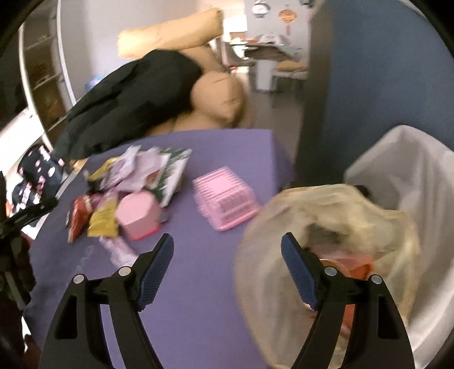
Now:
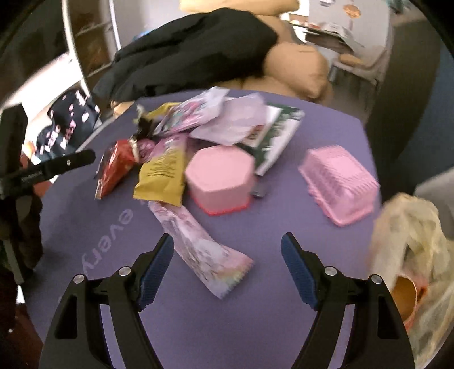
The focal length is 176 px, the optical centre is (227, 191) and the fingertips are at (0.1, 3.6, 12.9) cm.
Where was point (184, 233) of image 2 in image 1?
[117, 252]
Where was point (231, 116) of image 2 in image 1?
[141, 168]
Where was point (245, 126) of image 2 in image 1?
[148, 174]
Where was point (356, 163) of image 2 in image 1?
[231, 179]
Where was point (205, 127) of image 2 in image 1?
[127, 179]
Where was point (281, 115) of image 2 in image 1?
[169, 160]
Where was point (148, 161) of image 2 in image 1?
[96, 210]
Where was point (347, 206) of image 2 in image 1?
[218, 216]
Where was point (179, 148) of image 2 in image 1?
[113, 198]
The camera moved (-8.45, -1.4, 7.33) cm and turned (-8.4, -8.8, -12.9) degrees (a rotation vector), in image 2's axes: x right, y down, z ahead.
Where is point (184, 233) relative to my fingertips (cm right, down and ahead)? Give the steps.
Match in image 1: (117, 252)
Lens distortion: too large to triangulate
Depth by eye: about 13.4 cm
Right of the camera: about -3.4 cm
Down from the camera: about 3.3 cm
From the fingertips = (right, down, depth) - fingertips = (-3.4, 3.3, 13.4) - (0.1, 3.6, 12.9) = (-3.5, -0.3, 0.5) cm
Between the fingers? maybe
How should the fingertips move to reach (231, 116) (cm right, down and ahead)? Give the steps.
Match in image 1: (141, 168)
Lens distortion: too large to triangulate
Depth by eye: about 18.7 cm
Right of the camera: about 0.4 cm
Down from the camera: about -8.5 cm
From the fingertips = (right, down, depth) - fingertips = (0.4, -8.5, 18.7) - (0.1, 3.6, 12.9) = (0.3, -12.1, 5.8) cm
Between the fingers? no
